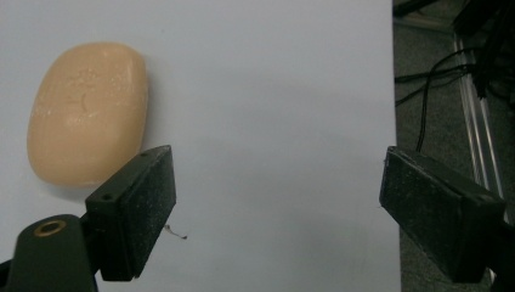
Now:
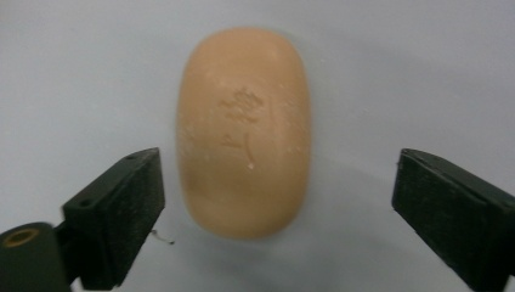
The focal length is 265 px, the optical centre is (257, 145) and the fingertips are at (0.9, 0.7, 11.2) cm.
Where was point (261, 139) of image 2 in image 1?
[95, 97]
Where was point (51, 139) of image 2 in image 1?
out of view
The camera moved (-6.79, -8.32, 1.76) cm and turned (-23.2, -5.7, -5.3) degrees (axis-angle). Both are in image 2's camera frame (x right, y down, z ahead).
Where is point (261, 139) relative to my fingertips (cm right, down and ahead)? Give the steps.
In image 1: (95, 97)
Lens distortion: small
Without the rotation = (95, 97) rotated by (23.2, 5.7, 5.3) degrees = (115, -40)
Shift in y = -40 − 139 = -179 px
Pixels from centre = -40 − 145 = -185 px
Depth = (focal length × move down − pixels from centre × move ahead) ÷ shift = (265 × (-8.32) − (-185) × 1.76) ÷ (-179) = (-2204.8 − (-325.6)) ÷ (-179) = -1879.2 ÷ (-179) = 10.5 cm
Right of the camera = (x − centre x) × depth ÷ focal length = (261 − 257) × 10.5 ÷ 265 = 0.2 cm
Down from the camera = (y − centre y) × depth ÷ focal length = (139 − 145) × 10.5 ÷ 265 = -0.2 cm
From the fingertips = (right, down, depth) − fingertips = (0.2, -0.2, 10.5) − (0.9, 0.7, 11.2) = (-0.7, -0.9, -0.7) cm
Between the fingers? maybe
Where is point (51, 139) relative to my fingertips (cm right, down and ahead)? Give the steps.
In image 1: out of view, so can't triangulate
Depth by eye ≈ 13.4 cm
Right of the camera = (x − centre x) × depth ÷ focal length = (51 − 257) × 13.4 ÷ 265 = -10.4 cm
Down from the camera = (y − centre y) × depth ÷ focal length = (139 − 145) × 13.4 ÷ 265 = -0.3 cm
From the fingertips = (right, down, depth) − fingertips = (-10.4, -0.3, 13.4) − (0.9, 0.7, 11.2) = (-11.3, -1.0, 2.2) cm
Between the fingers? no
